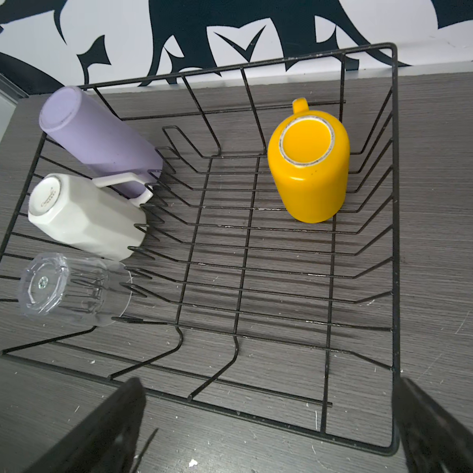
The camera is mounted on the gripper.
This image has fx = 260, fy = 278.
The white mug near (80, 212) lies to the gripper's left.
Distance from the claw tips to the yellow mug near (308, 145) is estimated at 204 mm.
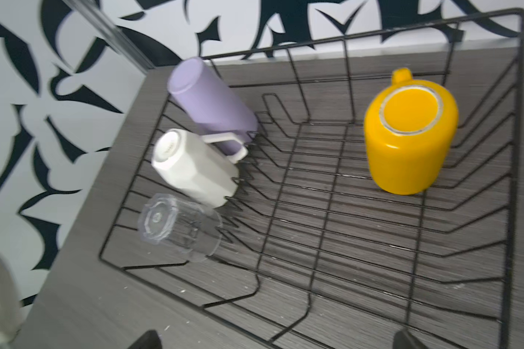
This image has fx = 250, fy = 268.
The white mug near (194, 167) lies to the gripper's left.
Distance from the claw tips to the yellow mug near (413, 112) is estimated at 219 mm.
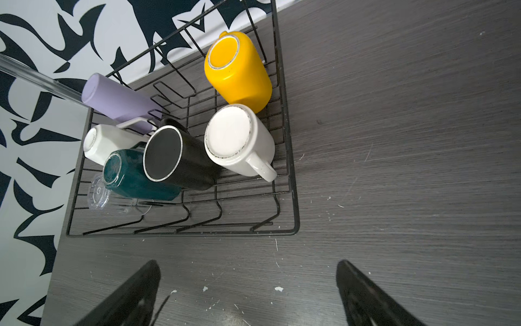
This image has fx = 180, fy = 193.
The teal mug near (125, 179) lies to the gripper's left.
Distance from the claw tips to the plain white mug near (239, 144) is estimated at 153 mm.
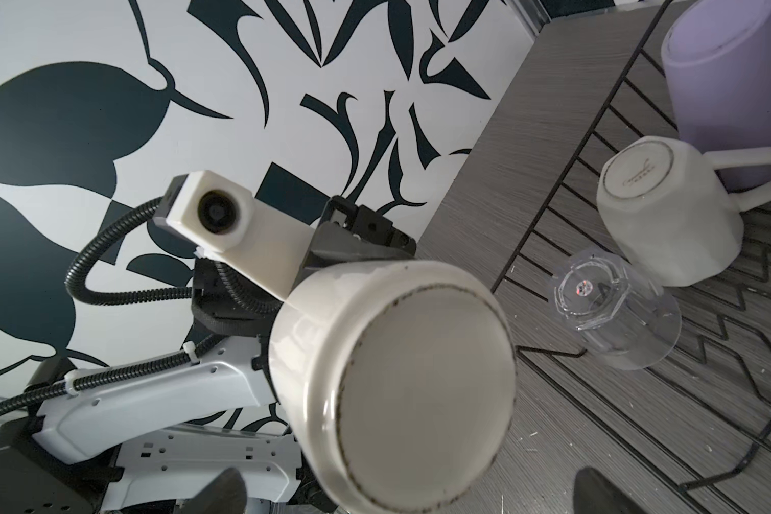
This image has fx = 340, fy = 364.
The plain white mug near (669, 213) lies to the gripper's right.
